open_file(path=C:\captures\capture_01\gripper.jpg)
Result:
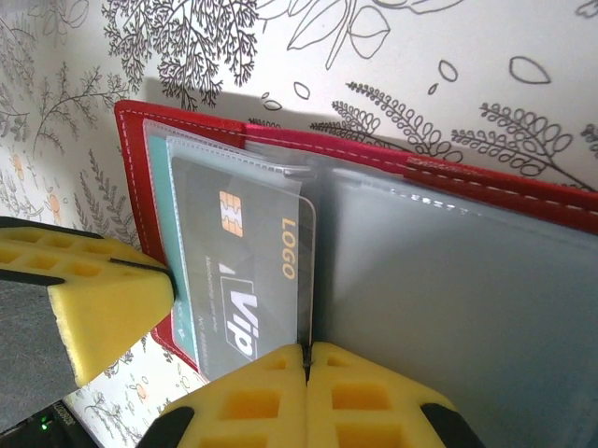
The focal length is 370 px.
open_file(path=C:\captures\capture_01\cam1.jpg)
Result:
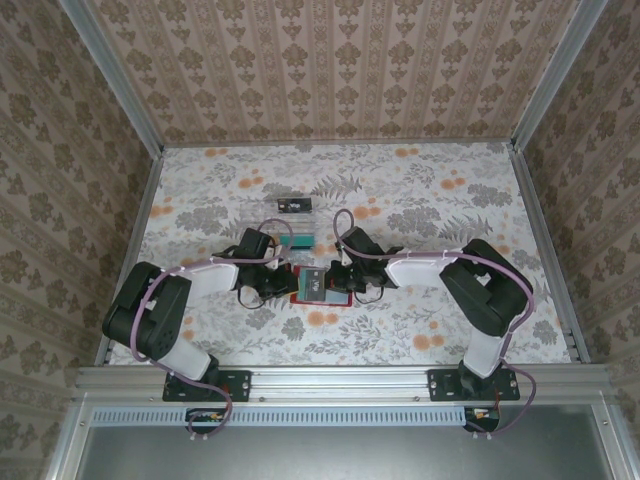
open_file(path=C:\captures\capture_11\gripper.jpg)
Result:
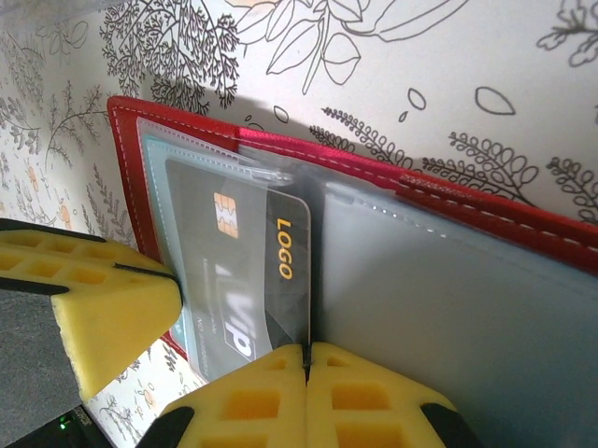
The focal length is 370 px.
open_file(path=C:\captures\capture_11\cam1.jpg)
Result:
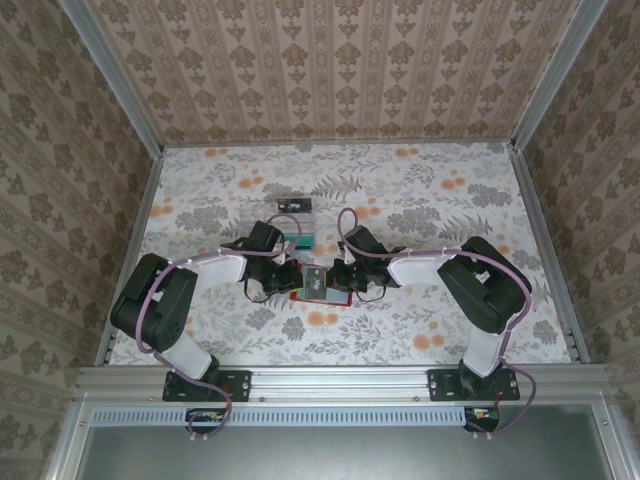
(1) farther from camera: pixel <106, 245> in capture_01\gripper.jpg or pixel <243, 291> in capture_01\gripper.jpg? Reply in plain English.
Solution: Pixel <106, 245> in capture_01\gripper.jpg is more distant.
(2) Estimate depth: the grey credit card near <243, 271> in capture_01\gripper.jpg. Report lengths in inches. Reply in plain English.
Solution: I'd say 4in.
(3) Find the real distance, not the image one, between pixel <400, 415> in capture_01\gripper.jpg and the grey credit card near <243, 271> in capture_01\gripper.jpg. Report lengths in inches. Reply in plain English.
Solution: Straight line: 2in.
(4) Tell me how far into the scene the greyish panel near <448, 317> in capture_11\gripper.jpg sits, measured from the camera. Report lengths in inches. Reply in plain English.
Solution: 3in from the camera.
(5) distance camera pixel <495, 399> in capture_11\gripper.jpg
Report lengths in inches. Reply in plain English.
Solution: Close to 3in.
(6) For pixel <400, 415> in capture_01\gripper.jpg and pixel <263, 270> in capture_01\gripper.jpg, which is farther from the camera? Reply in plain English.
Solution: Pixel <263, 270> in capture_01\gripper.jpg is more distant.
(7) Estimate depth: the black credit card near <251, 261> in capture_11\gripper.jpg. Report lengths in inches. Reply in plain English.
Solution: It's 4in away.
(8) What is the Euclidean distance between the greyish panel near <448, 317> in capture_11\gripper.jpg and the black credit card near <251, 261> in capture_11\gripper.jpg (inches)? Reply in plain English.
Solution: Roughly 2in in a straight line.
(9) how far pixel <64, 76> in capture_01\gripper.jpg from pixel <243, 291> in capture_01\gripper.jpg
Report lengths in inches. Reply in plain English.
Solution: About 6in.
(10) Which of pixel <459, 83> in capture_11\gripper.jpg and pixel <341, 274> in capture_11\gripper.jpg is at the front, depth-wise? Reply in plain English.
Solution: Pixel <459, 83> in capture_11\gripper.jpg sits closer.
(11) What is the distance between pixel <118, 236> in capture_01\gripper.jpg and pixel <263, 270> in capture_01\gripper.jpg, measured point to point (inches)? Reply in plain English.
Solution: I get 4in.
